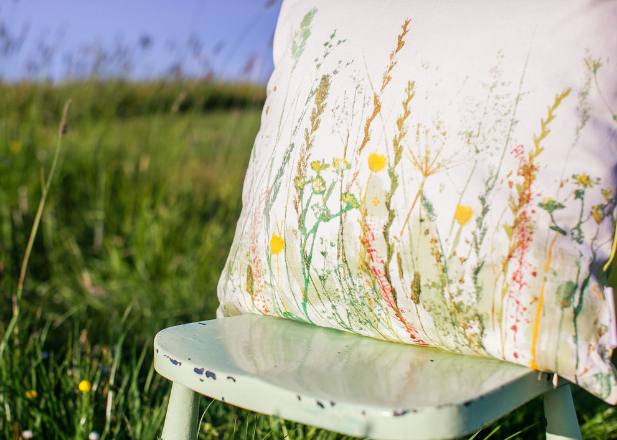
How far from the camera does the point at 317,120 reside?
69 centimetres

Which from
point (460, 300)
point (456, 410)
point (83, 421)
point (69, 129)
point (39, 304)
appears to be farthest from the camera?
point (69, 129)

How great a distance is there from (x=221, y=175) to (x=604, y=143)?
6.29ft

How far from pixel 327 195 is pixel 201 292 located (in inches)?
43.2

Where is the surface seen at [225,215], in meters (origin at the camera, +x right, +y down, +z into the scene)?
(-0.35, -0.02, 2.17)

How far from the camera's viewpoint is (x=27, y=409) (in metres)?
0.93

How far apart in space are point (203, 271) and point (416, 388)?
1.33 meters

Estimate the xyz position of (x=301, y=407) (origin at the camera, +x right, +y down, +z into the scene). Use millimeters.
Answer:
(-7, 192, 522)

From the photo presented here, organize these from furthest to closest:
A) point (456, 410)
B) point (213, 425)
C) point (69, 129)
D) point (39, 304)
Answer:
point (69, 129), point (39, 304), point (213, 425), point (456, 410)

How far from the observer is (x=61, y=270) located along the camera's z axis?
1.79 m

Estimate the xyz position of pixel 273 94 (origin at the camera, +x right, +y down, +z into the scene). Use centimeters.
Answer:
(-6, -20, 80)

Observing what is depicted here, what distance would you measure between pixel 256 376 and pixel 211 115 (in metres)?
2.13

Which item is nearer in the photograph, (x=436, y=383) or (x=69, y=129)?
(x=436, y=383)

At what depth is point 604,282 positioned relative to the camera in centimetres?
56

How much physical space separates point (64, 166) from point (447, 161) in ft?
6.41

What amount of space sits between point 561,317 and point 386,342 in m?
0.23

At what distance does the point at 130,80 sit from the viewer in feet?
7.15

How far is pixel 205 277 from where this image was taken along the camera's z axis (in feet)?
5.83

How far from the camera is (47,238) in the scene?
1902 millimetres

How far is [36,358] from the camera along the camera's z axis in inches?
45.5

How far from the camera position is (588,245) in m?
0.54

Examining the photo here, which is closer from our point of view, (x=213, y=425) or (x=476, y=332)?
(x=476, y=332)

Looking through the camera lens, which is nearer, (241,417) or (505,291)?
(505,291)
